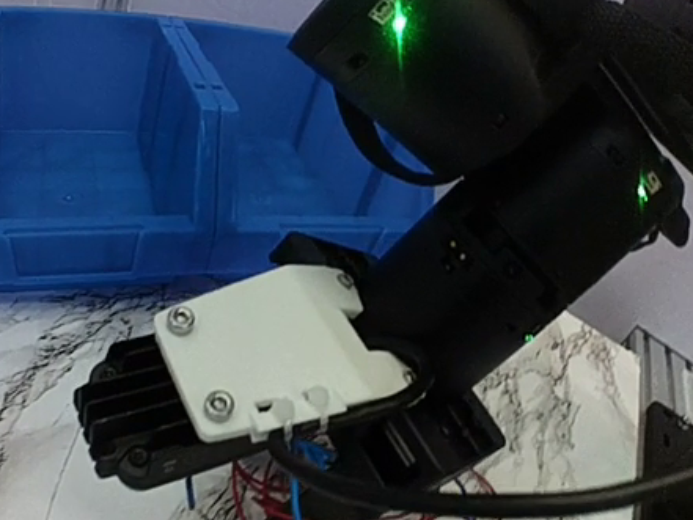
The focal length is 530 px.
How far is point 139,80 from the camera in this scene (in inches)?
16.45

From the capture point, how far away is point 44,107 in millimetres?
392

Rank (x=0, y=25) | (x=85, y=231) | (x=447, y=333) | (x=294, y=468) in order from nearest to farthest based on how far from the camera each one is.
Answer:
(x=294, y=468)
(x=447, y=333)
(x=85, y=231)
(x=0, y=25)

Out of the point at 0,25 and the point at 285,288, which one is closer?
the point at 285,288

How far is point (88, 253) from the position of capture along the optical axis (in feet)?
0.840

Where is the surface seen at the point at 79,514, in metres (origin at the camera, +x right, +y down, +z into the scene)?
(-0.113, 0.106, 0.186)

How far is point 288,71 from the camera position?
46.8 centimetres

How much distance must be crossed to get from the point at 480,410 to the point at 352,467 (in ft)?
0.207

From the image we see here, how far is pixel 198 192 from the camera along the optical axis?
274 millimetres

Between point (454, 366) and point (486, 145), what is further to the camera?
point (454, 366)

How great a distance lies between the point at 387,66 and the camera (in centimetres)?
12.3

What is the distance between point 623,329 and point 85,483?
1.611ft

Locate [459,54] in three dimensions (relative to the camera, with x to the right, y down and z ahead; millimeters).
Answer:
(27, -49, 119)

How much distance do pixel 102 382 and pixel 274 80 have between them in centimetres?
40.2

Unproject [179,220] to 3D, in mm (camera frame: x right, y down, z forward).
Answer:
(-90, -22, 278)

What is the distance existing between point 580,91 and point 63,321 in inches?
10.61

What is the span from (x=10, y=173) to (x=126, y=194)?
0.317 ft

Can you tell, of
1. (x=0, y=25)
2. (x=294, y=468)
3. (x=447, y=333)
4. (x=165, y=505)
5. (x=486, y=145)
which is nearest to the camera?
(x=294, y=468)

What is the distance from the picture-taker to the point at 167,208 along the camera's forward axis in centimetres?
33.0

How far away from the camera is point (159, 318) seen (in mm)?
128

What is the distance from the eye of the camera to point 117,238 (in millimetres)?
259

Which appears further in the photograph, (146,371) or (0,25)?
(0,25)

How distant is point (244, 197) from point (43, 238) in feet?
0.648
